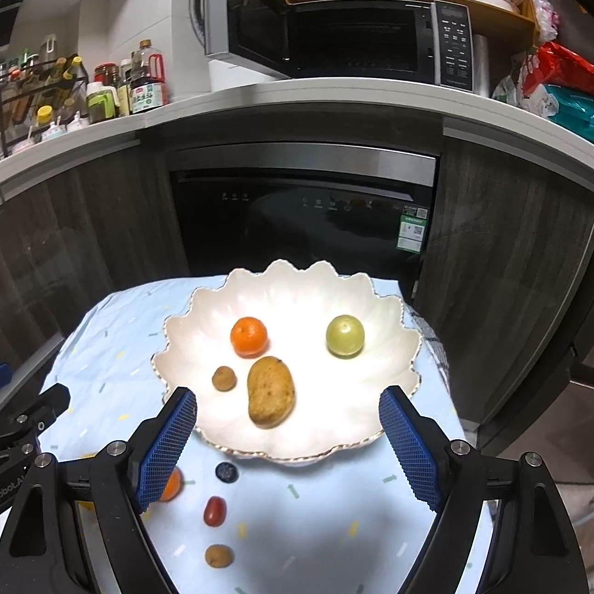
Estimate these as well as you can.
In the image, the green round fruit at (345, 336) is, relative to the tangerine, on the right.
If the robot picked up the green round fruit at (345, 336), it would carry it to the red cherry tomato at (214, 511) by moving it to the left in the frame.
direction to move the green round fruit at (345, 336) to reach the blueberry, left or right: left
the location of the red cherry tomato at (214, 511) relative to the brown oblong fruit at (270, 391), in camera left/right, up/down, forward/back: 47 millimetres to the left, 96 millimetres down and 71 millimetres back
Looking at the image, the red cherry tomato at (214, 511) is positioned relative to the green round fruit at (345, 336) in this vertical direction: down.
